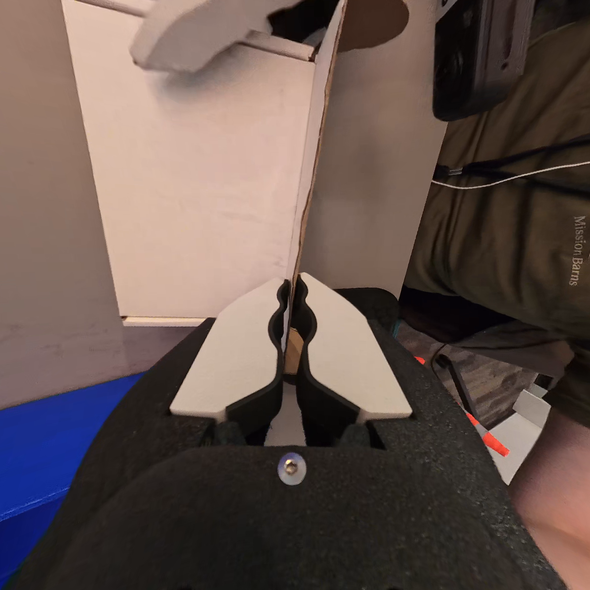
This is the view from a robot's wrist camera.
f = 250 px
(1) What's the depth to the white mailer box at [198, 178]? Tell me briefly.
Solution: The white mailer box at [198, 178] appears at a camera distance of 135 mm.
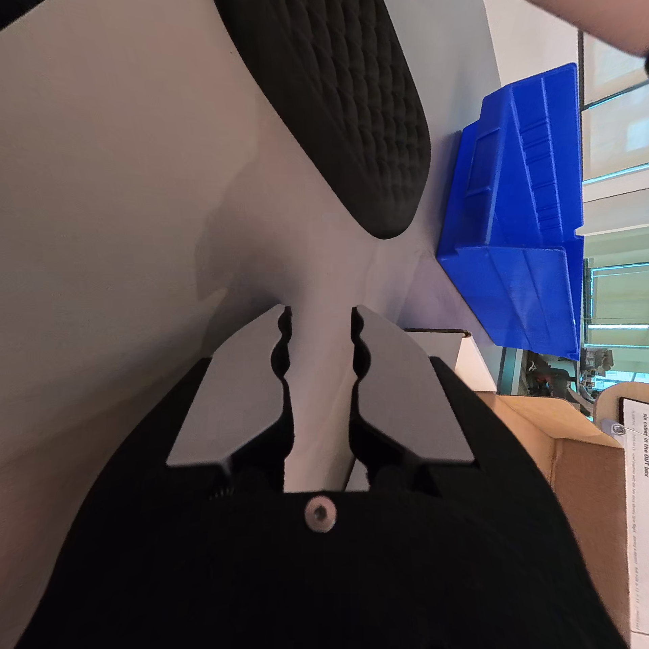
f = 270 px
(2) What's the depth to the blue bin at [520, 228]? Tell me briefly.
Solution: The blue bin at [520, 228] appears at a camera distance of 449 mm.
